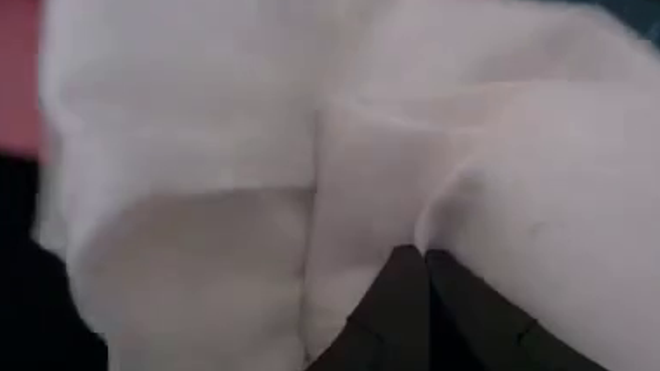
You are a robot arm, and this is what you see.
<question>In this image, which is closer: pixel 580,357 or the white garment at 399,215?
A. pixel 580,357
B. the white garment at 399,215</question>
<answer>A</answer>
<question>For the log: distance between pixel 471,11 and the white garment at 399,215?
A. 3.0 centimetres
B. 5.7 centimetres</question>
<answer>B</answer>
<question>Estimate the distance from the camera to pixel 544,162.
A. 12.7 centimetres
B. 22.8 centimetres</question>
<answer>A</answer>
